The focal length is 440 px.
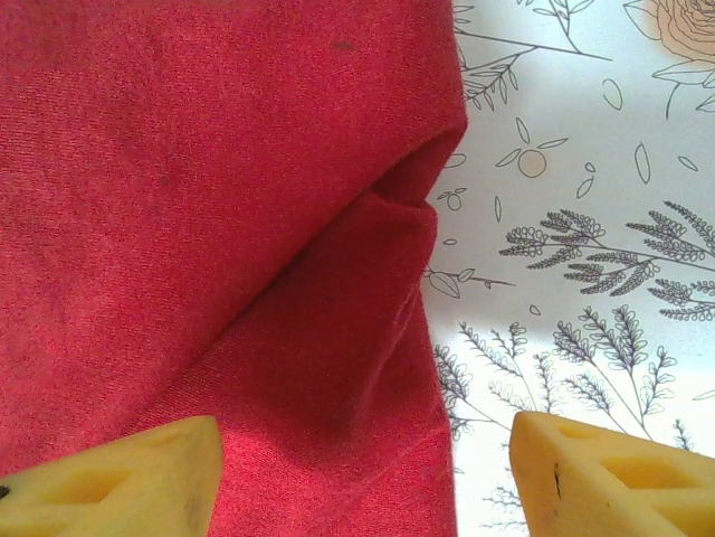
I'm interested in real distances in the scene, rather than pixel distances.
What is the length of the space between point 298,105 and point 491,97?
0.064 metres

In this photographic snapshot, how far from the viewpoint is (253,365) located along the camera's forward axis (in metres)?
0.145

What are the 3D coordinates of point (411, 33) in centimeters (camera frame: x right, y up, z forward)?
(1.6, 7.2, 13.2)

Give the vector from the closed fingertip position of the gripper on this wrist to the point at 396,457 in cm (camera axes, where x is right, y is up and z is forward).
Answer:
(1.1, -2.8, 5.3)

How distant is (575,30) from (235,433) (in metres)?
0.174

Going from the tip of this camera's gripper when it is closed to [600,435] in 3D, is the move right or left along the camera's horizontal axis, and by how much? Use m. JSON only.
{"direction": "right", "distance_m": 0.042}

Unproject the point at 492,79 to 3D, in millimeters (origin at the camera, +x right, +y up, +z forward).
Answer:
(44, 63, 146)

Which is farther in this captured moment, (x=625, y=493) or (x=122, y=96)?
(x=122, y=96)

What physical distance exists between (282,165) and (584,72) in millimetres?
104

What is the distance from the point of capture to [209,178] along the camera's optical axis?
13.8cm

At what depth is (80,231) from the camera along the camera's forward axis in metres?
0.137

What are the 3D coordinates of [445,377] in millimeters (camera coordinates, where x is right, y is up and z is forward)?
(29, -37, 148)

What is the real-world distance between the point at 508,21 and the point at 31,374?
0.644ft

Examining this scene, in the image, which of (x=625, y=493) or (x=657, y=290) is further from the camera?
(x=657, y=290)

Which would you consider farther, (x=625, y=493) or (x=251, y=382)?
(x=251, y=382)

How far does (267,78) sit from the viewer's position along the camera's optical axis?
0.136 m

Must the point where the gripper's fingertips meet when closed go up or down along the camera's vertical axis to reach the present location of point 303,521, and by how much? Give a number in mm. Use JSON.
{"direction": "down", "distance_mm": 50}

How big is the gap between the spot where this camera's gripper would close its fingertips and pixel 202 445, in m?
0.033

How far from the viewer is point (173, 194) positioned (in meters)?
0.137

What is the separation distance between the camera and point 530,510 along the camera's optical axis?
85 millimetres

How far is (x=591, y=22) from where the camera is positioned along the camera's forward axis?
0.142 metres

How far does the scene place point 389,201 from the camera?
0.146 metres

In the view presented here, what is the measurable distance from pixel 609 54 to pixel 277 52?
108mm

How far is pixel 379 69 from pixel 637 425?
141 millimetres

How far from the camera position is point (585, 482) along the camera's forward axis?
0.213ft
